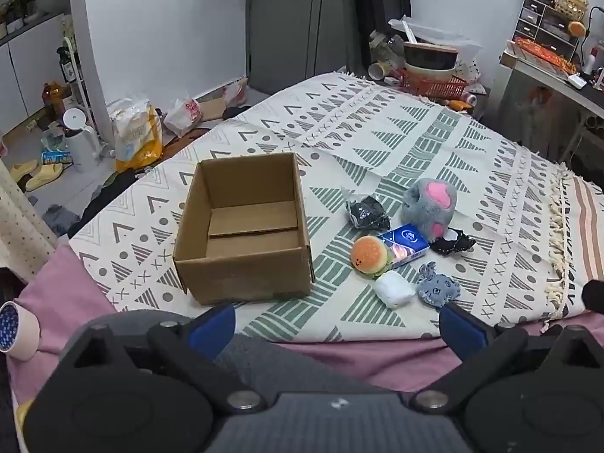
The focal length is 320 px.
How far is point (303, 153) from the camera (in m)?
0.609
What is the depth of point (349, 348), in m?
0.352
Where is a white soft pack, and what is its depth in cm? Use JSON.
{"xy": [394, 289], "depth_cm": 38.4}
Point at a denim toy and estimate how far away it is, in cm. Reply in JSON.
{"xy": [438, 287], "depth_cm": 40.7}
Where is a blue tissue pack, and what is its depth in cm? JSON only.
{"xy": [404, 244], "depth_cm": 45.0}
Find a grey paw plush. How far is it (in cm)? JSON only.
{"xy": [430, 202], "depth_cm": 44.8}
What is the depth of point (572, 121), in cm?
86.7
